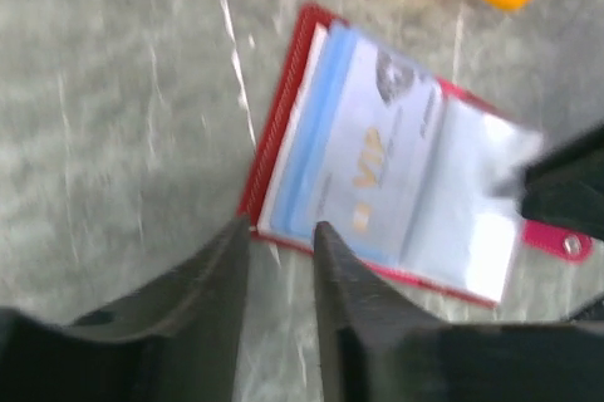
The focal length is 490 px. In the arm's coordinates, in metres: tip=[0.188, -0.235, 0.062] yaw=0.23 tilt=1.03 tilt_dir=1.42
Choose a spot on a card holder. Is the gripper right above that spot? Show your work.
Card holder: at (422, 254)
Going straight down, the gripper lands at: (214, 221)
Gap right in the image ≈ 0.100 m
Gap up in the image ≈ -0.017 m
Image right, in the arm's axes = (cos(yaw), sin(yaw)) = (cos(0.23), sin(0.23)) = (0.974, 0.228)
Image up, in the arm's axes = (-sin(yaw), cos(yaw)) = (-0.228, 0.974)
Move = gap right × image right + gap up × image up = 0.100 × (0.974, 0.228) + (-0.017) × (-0.228, 0.974) = (0.101, 0.006) m
Goal = tip + move = (0.188, -0.235) + (0.101, 0.006) = (0.289, -0.229) m
Length of the move = √(0.101² + 0.006²) = 0.101 m
Lined up (within 0.02 m)? 0.101 ≥ 0.02, so no
